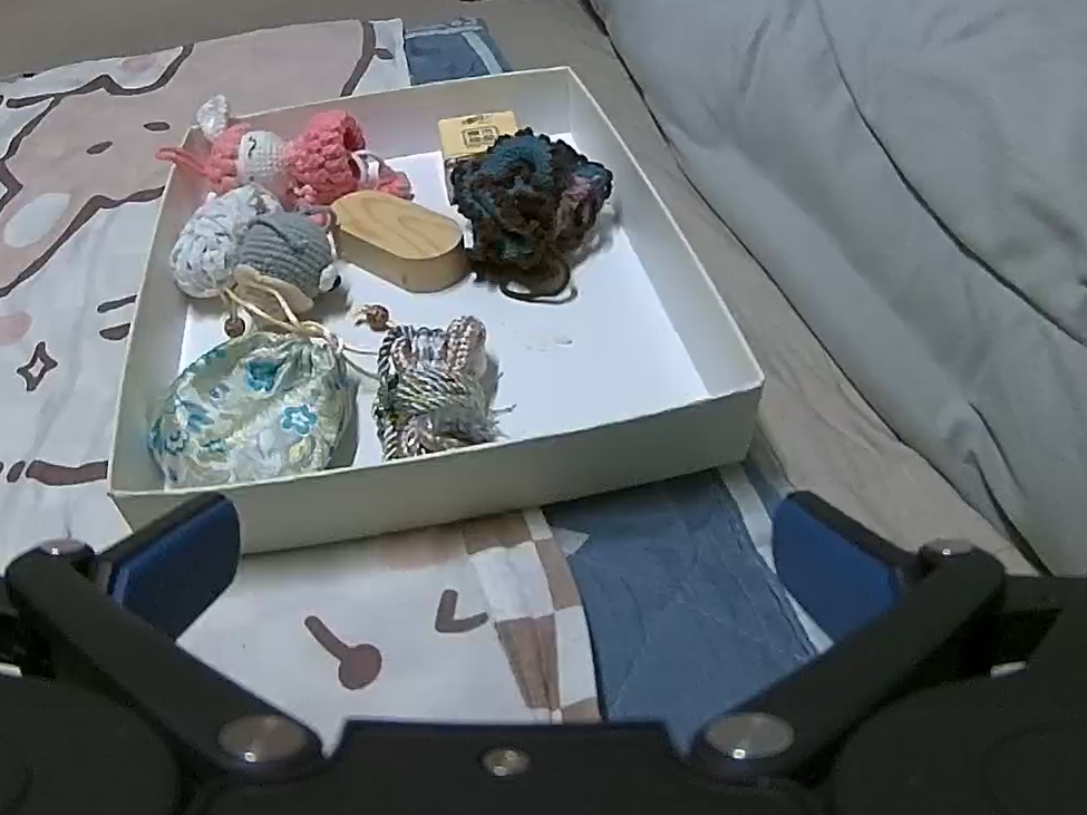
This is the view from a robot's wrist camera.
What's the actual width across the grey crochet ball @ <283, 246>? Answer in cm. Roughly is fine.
5 centimetres
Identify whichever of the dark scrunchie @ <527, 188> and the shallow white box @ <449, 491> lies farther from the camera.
the dark scrunchie
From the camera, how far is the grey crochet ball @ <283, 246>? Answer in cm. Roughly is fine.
40 centimetres
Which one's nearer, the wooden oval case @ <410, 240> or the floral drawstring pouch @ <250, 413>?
the floral drawstring pouch
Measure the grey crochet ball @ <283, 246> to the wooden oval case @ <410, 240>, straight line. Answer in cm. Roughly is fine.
7 centimetres
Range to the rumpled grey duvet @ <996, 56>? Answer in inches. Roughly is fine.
15 inches
